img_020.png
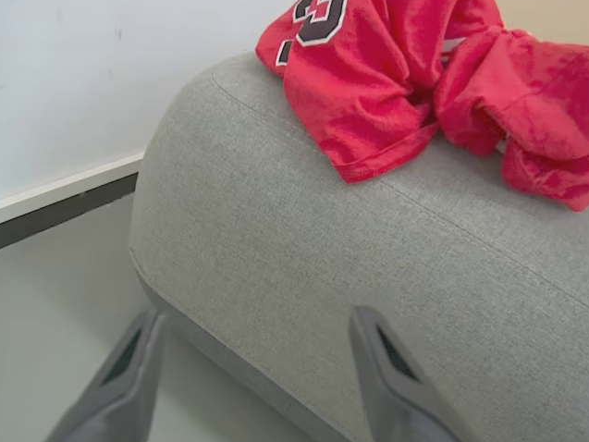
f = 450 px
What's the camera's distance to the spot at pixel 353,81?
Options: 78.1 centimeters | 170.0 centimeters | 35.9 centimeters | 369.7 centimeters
35.9 centimeters
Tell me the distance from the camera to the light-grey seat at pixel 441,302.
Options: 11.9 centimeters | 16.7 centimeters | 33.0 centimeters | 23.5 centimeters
33.0 centimeters
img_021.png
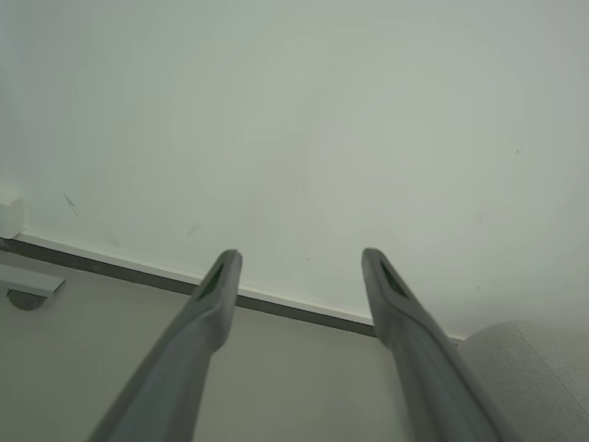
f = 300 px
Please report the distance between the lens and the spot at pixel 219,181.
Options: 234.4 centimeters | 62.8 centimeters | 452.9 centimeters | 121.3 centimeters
62.8 centimeters
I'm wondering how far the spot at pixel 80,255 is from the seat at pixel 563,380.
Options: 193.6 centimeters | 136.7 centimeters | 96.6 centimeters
96.6 centimeters
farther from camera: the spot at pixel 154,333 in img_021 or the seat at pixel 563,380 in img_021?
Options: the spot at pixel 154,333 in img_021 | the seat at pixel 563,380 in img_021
the spot at pixel 154,333 in img_021
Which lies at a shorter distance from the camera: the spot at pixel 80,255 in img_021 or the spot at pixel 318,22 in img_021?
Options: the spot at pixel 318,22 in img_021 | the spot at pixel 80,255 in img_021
the spot at pixel 318,22 in img_021
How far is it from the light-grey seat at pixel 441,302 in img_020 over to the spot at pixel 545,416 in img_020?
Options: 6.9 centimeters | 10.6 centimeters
10.6 centimeters
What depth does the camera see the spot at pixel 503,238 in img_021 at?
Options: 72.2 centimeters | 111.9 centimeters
72.2 centimeters
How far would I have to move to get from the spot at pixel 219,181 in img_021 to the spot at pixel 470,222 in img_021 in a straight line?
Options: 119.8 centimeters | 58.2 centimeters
58.2 centimeters
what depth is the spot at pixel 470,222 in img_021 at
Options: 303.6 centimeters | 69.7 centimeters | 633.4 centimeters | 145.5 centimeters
69.7 centimeters
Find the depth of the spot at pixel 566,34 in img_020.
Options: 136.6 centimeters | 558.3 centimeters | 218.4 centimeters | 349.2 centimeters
136.6 centimeters
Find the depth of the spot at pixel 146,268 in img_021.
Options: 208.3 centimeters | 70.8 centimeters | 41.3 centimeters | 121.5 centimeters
70.8 centimeters
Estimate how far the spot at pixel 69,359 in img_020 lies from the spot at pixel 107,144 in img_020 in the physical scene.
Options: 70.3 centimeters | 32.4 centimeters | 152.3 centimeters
32.4 centimeters
